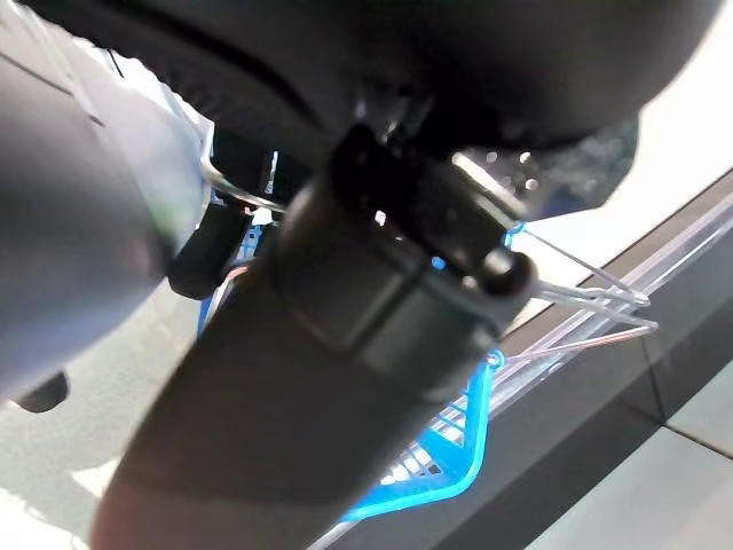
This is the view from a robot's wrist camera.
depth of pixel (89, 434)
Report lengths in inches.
19.7

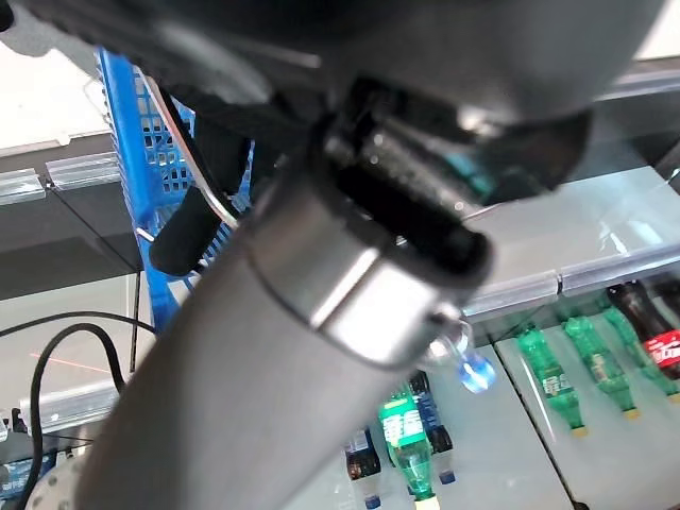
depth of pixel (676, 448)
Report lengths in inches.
24.6

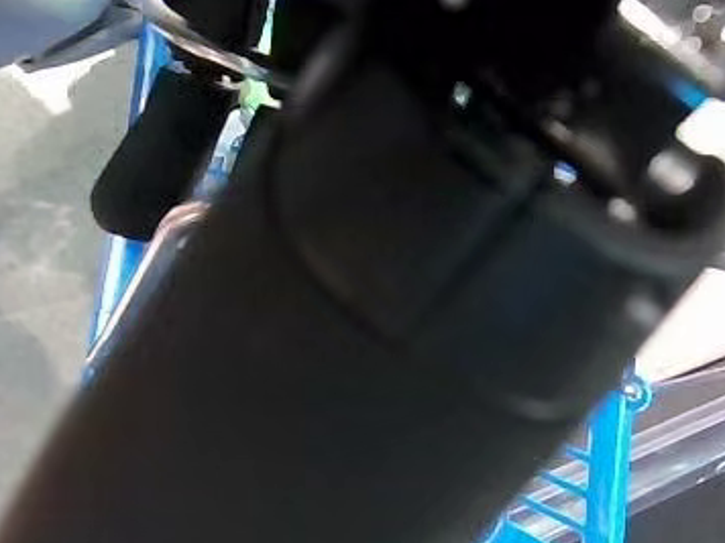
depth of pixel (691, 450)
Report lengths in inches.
19.0

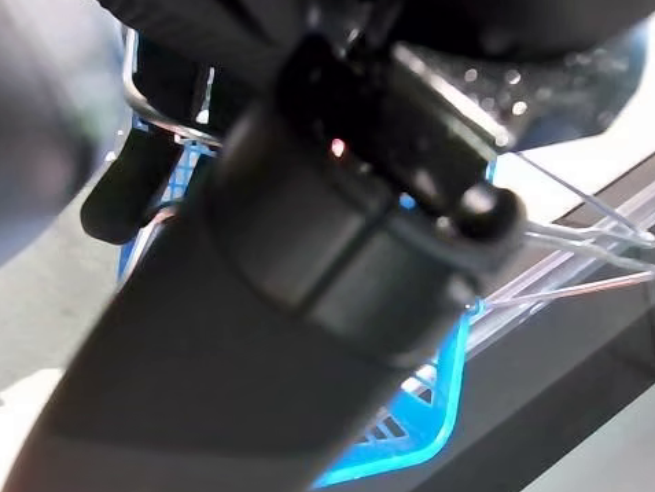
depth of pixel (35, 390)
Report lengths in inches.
21.1

